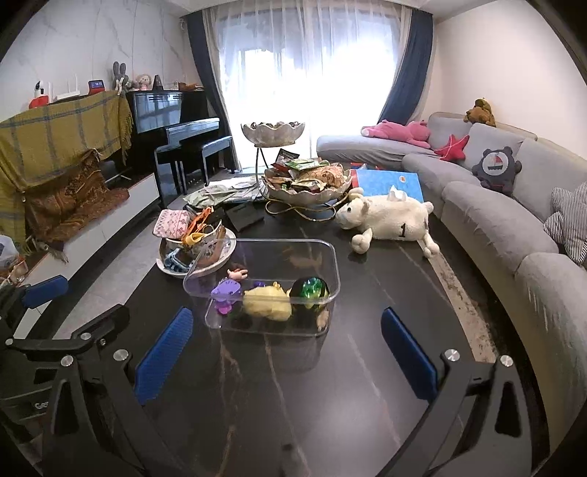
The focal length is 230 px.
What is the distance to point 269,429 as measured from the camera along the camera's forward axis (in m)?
0.208

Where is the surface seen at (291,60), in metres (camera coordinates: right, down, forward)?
(0.049, -2.104, 2.052)

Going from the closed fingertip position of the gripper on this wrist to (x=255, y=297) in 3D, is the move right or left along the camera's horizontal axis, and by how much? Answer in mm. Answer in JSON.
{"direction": "left", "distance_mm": 44}

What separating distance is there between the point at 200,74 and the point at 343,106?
181.6 cm

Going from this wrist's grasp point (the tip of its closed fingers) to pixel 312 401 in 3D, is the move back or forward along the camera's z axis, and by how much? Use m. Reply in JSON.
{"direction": "forward", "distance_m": 0.112}

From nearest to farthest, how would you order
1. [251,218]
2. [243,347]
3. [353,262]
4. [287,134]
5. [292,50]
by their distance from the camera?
[243,347]
[353,262]
[287,134]
[251,218]
[292,50]

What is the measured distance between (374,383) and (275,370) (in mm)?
144

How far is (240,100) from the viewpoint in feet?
7.665

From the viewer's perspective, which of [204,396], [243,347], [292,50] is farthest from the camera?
[292,50]

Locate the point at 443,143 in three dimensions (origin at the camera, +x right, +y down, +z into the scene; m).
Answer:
(1.527, -0.932, 1.671)

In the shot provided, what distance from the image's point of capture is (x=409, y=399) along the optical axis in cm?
22.0

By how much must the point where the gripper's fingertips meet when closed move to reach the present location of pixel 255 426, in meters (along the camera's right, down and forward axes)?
(-0.042, 0.203, 0.082)

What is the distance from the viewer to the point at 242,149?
2.620 metres

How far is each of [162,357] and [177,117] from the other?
8.993 ft

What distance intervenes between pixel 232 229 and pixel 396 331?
0.589m

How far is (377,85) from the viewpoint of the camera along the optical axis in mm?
2081

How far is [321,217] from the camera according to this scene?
0.678 metres

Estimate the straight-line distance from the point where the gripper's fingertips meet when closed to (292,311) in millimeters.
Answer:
201

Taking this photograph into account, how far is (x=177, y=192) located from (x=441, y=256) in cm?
233.7

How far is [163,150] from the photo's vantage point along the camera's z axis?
1.816m

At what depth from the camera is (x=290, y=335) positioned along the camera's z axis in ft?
1.116

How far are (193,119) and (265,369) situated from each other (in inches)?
116.02

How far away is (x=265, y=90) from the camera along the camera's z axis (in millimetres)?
2267

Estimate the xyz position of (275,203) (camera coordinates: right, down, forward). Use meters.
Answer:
(-0.041, -0.120, 0.767)

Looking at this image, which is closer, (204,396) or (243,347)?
(204,396)

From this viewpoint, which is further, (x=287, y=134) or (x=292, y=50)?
(x=292, y=50)

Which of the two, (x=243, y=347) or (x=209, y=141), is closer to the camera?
(x=243, y=347)
